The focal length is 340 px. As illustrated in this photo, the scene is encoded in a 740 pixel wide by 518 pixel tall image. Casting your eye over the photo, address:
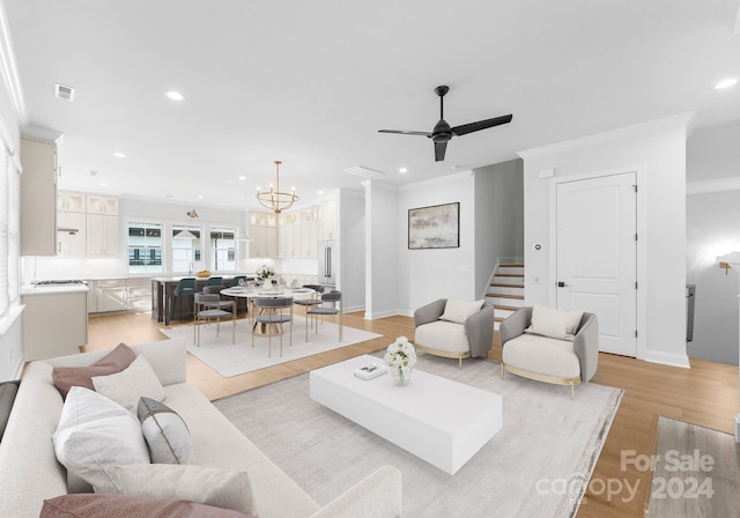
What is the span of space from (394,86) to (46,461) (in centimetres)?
336

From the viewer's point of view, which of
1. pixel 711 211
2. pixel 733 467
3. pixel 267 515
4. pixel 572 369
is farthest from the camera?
pixel 711 211

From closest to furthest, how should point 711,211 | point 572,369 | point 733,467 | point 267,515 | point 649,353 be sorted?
point 267,515 < point 733,467 < point 572,369 < point 649,353 < point 711,211

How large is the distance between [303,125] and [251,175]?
9.08 feet

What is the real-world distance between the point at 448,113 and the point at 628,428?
338 cm

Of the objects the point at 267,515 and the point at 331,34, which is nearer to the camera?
the point at 267,515

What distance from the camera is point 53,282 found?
5.83m

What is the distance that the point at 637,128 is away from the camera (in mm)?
4117

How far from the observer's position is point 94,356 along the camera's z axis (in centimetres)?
206

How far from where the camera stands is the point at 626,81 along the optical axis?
123 inches

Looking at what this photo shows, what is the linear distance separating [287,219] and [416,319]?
22.8ft

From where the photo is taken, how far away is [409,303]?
7.48m

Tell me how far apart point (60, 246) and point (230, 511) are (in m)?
8.94

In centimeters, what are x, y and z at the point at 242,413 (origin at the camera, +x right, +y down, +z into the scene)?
(-107, 129, 281)

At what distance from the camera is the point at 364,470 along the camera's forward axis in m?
2.08

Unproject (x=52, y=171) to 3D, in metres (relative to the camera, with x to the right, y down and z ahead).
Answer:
(-3.95, -1.09, 4.17)

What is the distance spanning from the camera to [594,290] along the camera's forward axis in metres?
4.50

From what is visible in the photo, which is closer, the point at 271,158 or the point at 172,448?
the point at 172,448

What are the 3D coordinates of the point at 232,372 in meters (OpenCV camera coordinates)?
(-1.52, 1.27, 3.73)

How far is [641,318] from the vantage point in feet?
13.7

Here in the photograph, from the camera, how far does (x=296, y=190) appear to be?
779 centimetres

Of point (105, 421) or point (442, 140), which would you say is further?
point (442, 140)

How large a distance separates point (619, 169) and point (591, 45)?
7.58ft
